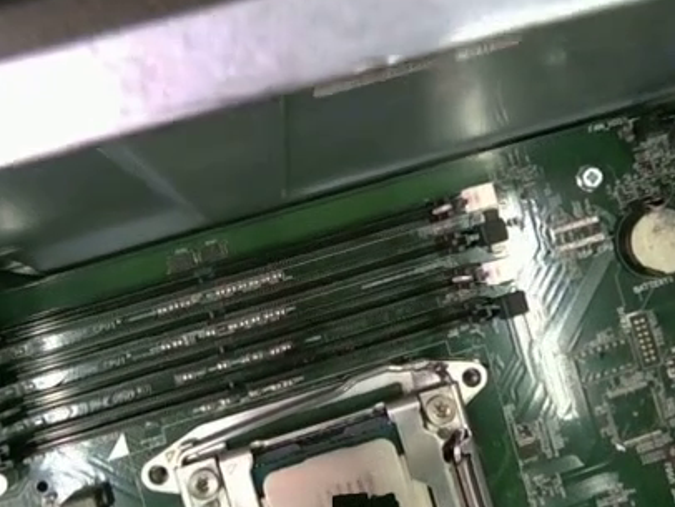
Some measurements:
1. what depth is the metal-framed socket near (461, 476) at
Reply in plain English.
Estimated at 18.7 cm.
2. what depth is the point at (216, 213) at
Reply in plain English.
Estimated at 17.6 cm.
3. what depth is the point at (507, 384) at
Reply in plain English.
Estimated at 19.5 cm.
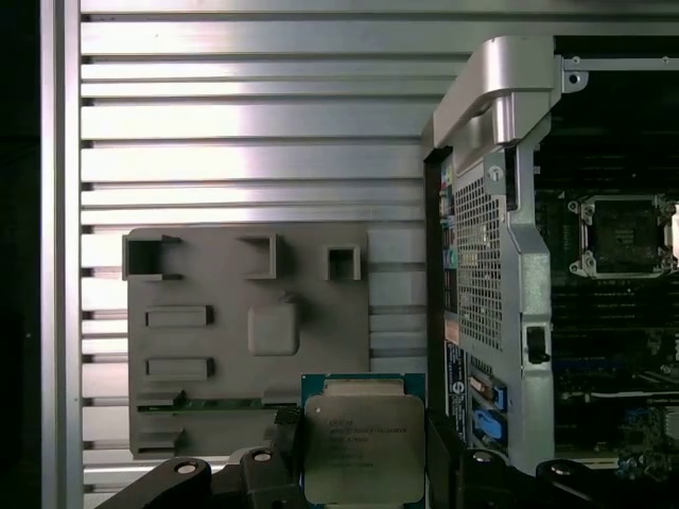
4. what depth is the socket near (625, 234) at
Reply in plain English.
Estimated at 37.5 cm.
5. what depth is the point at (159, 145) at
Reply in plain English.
Estimated at 39.3 cm.
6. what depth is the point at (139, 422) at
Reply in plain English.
Estimated at 37.9 cm.
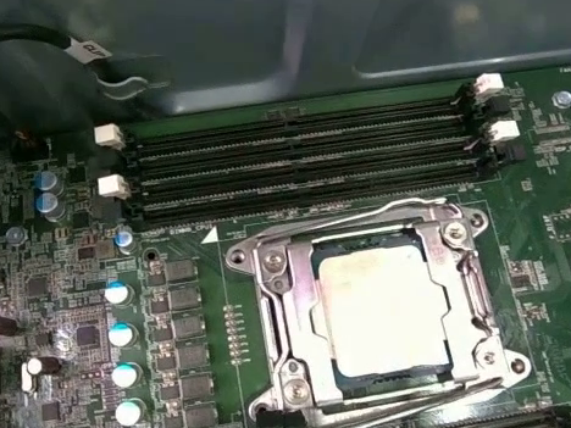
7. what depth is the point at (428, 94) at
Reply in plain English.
Estimated at 21.0 cm.
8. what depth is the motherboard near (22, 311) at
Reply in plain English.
Estimated at 16.8 cm.
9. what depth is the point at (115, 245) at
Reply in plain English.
Estimated at 17.9 cm.
